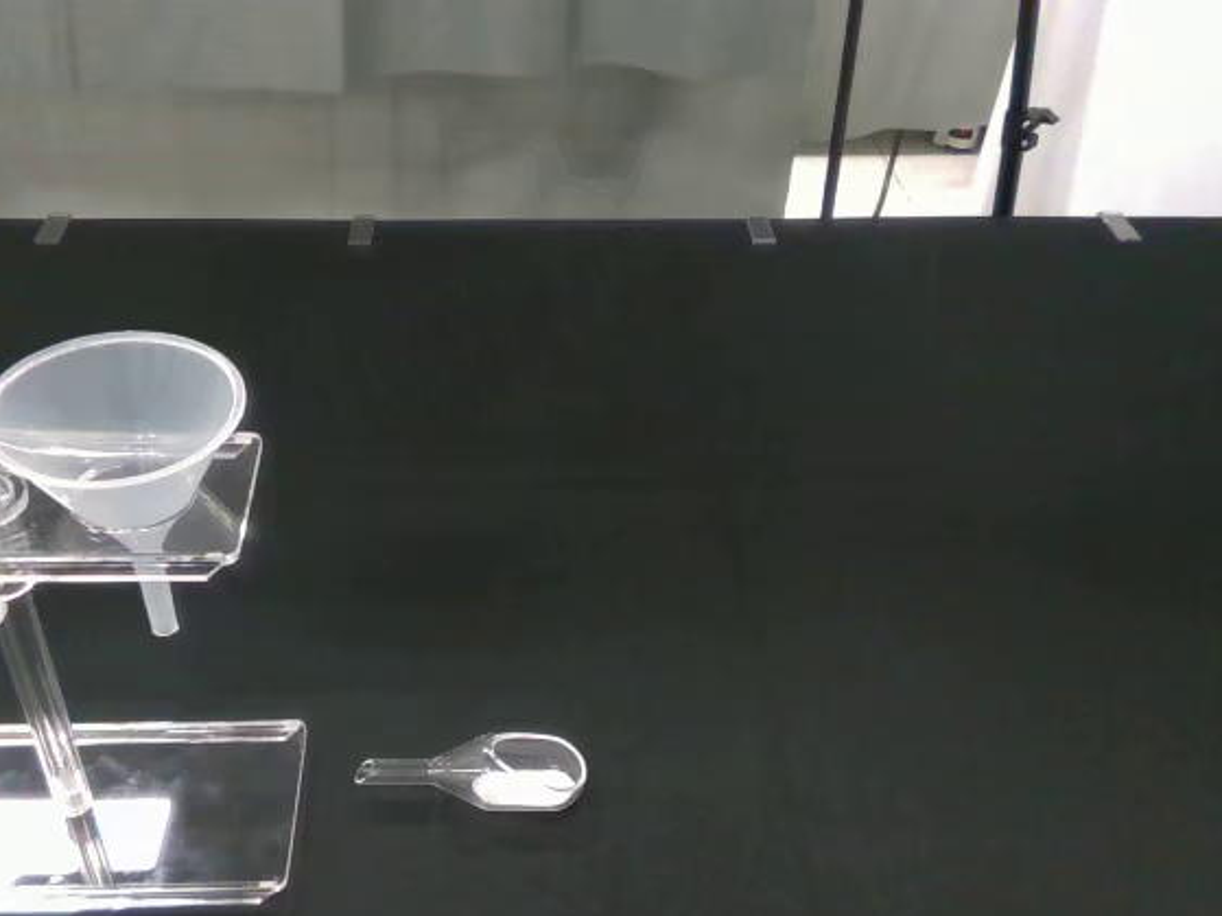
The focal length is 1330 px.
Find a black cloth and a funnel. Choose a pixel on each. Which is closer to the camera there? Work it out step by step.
Black cloth: at (831, 525), depth ≈ 76.9 cm
Funnel: at (112, 420), depth ≈ 49.5 cm
Comparison: 49.5 < 76.9
Closer to the camera: funnel
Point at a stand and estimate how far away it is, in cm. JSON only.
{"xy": [141, 814], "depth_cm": 60.4}
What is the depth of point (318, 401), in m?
0.854
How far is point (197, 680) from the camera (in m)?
0.669
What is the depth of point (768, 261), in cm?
100.2
